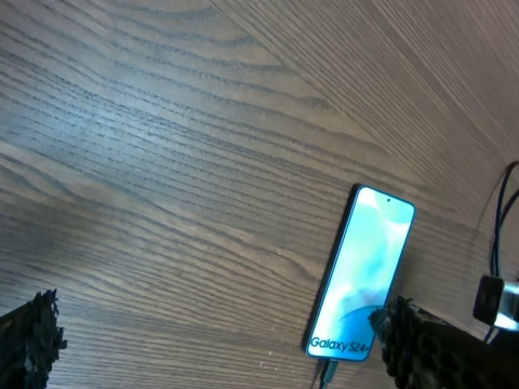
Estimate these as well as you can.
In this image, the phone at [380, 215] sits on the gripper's right.
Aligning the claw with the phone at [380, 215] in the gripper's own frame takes 14.1cm right and 8.5cm down.
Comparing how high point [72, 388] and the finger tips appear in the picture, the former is lower.
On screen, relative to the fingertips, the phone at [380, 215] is higher.
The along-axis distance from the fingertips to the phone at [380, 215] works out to 20.8cm.
